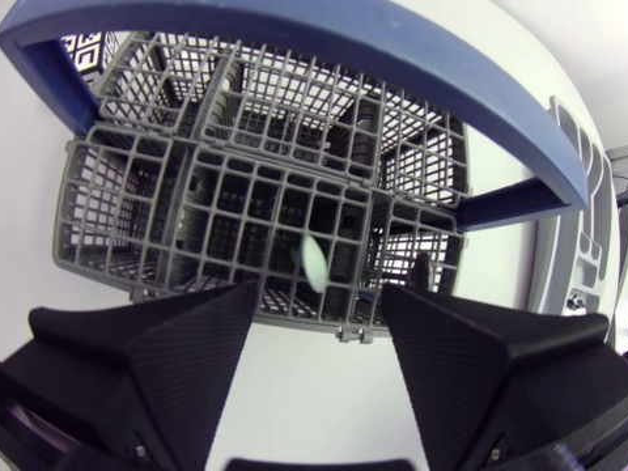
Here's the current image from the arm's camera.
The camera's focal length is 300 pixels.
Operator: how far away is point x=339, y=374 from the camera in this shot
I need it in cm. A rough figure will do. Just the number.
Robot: 26
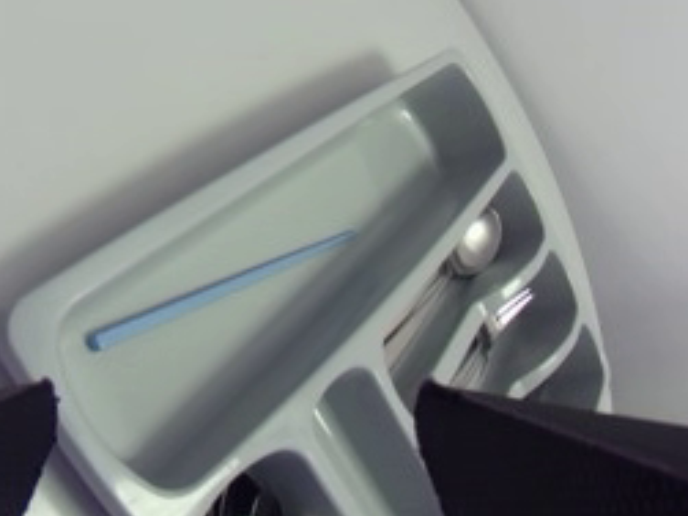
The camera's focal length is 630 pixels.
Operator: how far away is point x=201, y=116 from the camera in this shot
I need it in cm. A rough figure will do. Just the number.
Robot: 29
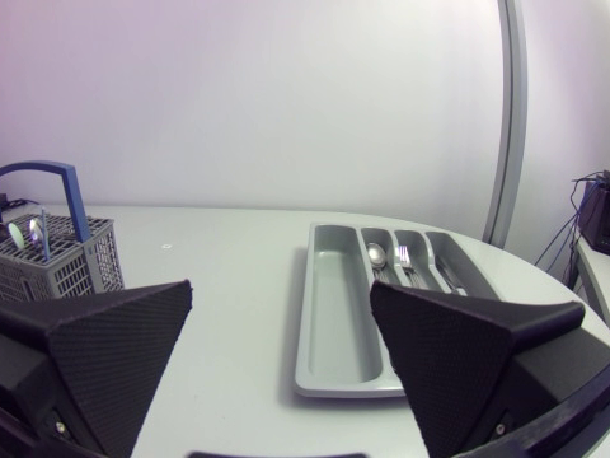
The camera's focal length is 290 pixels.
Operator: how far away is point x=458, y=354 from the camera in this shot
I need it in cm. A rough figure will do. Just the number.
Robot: 5
